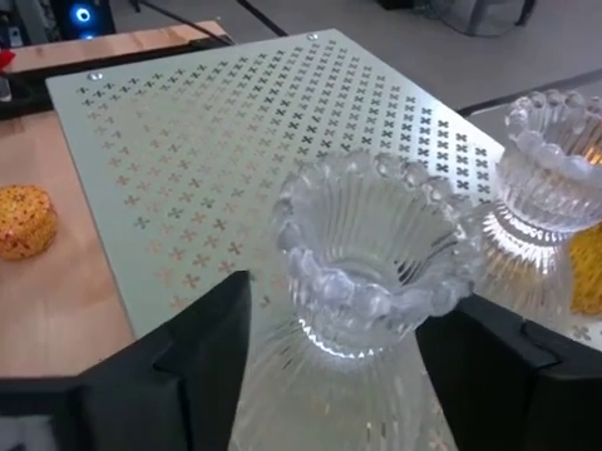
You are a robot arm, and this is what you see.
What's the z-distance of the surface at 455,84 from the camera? ~2.390 metres
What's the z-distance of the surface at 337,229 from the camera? ~0.100 metres
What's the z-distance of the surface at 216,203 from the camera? ~0.198 metres
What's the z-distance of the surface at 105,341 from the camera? ~0.302 metres
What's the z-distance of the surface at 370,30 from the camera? ~2.825 metres
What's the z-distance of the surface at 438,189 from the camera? ~0.089 metres
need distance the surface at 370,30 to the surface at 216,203 ~3.001 metres
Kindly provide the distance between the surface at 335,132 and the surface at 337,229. ~0.158 metres
